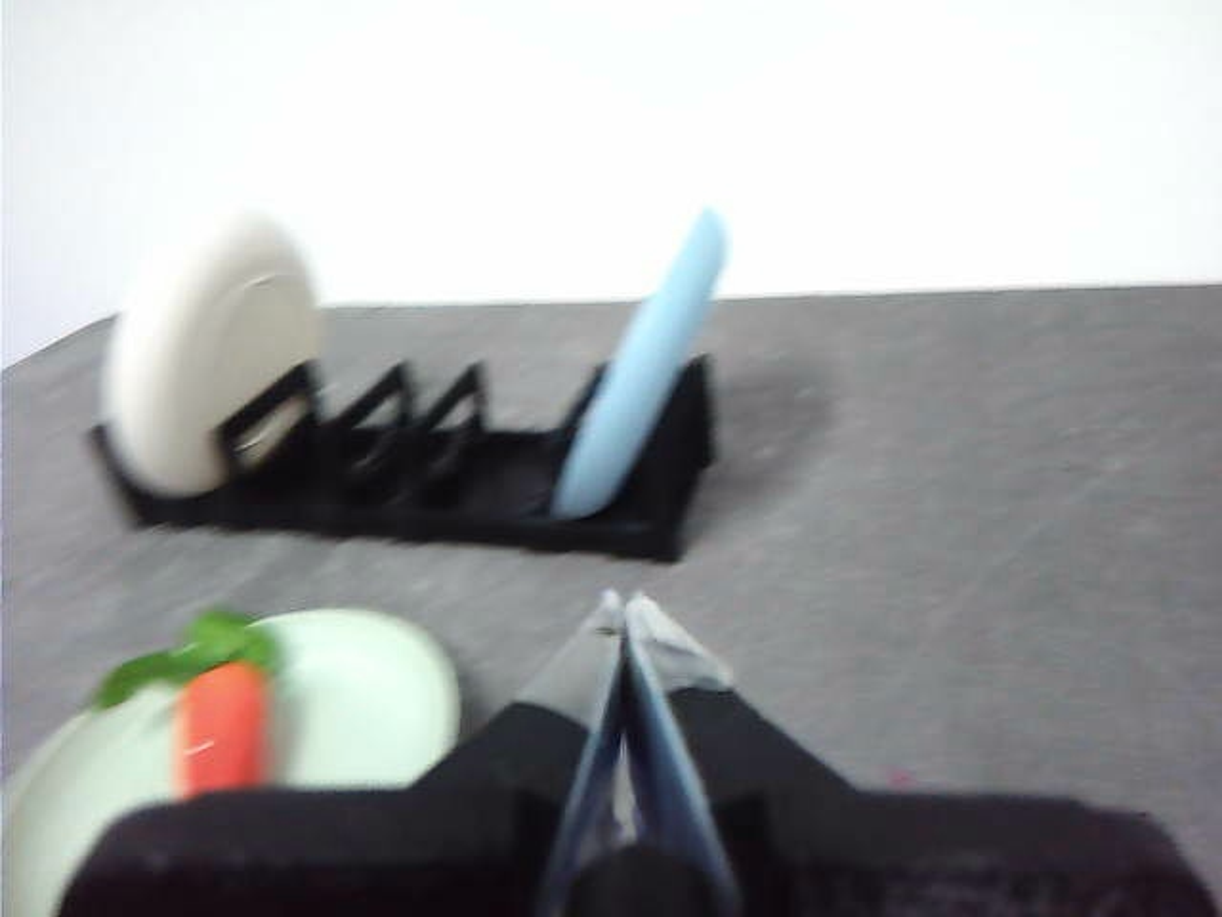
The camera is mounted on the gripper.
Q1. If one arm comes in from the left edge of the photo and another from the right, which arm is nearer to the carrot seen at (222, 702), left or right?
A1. Left.

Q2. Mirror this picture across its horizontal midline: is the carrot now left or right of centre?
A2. Left.

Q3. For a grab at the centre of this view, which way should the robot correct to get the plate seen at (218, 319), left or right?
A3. Left.

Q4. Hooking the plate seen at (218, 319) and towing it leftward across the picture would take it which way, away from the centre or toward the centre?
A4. Away from the centre.

